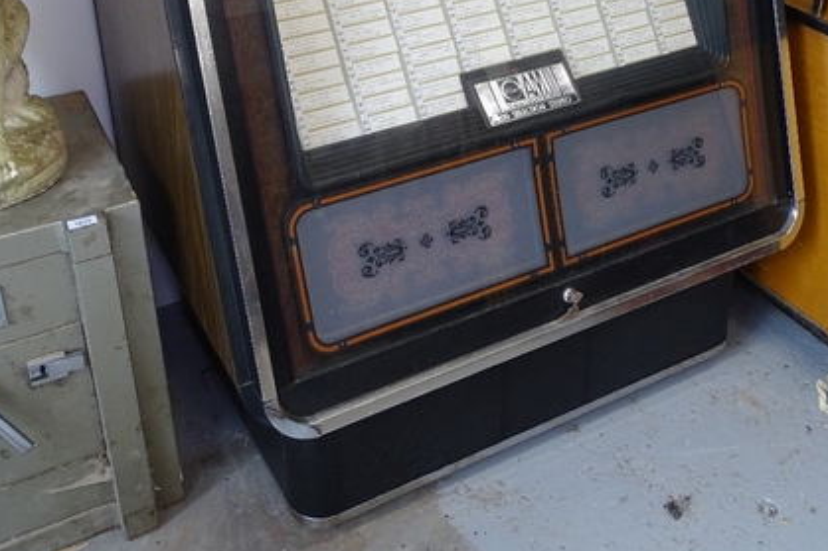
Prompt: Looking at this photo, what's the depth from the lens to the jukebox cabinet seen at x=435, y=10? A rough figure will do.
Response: 2.2 m

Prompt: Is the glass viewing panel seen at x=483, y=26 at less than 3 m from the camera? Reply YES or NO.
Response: YES

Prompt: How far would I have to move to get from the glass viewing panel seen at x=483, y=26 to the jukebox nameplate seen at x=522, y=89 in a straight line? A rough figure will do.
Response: 0.1 m

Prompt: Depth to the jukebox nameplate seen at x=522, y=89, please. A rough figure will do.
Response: 2.2 m

